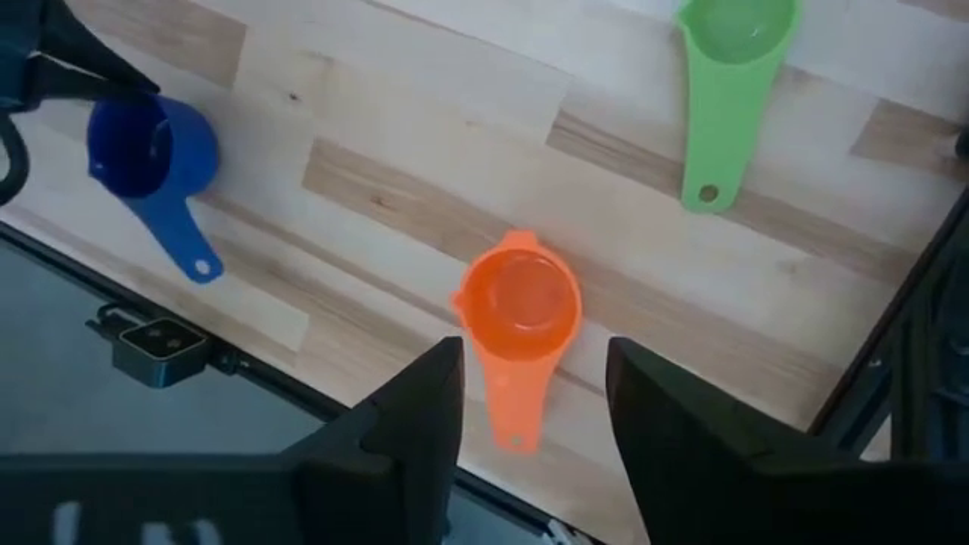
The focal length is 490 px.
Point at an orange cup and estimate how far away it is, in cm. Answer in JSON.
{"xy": [517, 300], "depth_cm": 32.1}
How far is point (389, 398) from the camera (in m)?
0.074
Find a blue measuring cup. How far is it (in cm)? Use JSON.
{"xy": [153, 144], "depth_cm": 34.9}
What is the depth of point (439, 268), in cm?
33.7
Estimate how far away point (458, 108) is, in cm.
31.3
